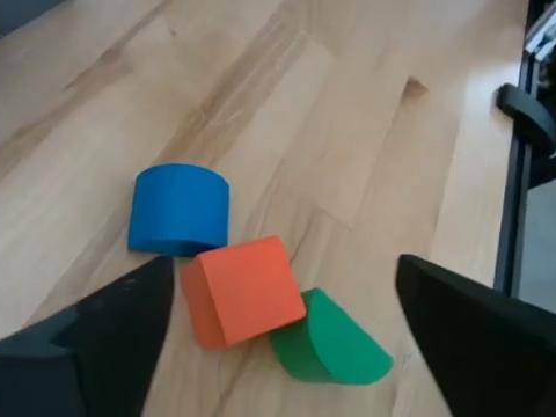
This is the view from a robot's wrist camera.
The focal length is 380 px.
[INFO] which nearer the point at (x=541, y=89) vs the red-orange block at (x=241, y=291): the red-orange block at (x=241, y=291)
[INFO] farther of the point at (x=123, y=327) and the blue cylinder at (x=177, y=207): the blue cylinder at (x=177, y=207)
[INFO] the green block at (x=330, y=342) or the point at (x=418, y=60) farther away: the point at (x=418, y=60)
